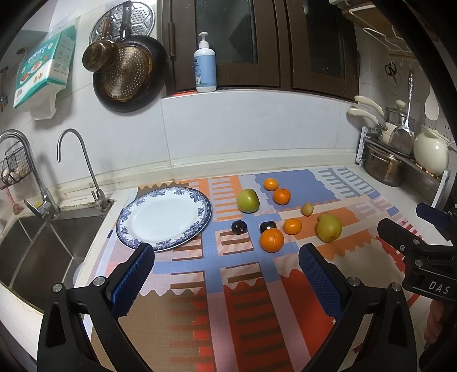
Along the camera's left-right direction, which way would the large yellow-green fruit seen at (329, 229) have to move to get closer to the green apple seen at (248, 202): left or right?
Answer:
Left.
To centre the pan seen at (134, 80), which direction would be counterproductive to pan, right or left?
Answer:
Right.
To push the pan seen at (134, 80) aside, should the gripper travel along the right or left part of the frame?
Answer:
Left.
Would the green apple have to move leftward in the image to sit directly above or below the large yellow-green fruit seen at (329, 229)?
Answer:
No.
